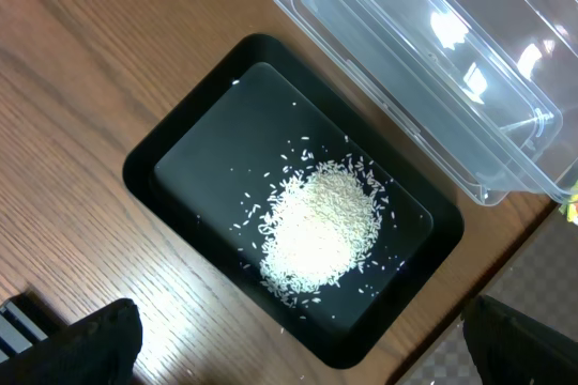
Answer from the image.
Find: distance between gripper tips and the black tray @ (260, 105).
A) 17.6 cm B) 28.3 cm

B)

